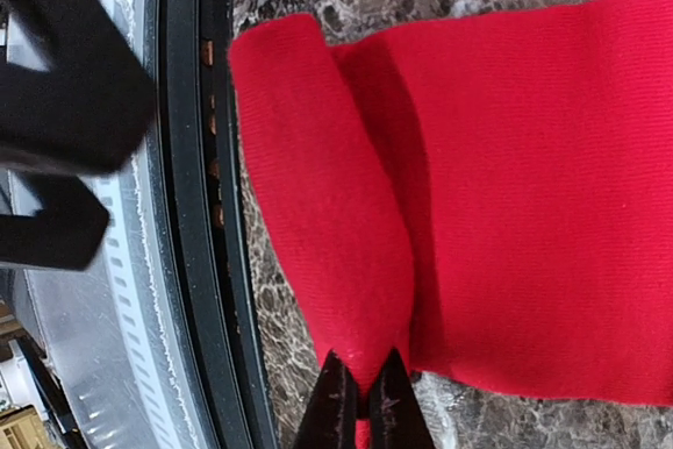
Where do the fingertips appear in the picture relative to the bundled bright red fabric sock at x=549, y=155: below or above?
below
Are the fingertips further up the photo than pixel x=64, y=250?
no
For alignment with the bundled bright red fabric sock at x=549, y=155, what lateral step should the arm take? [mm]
31 millimeters to the right
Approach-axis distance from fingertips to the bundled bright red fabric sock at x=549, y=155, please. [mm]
10 millimeters
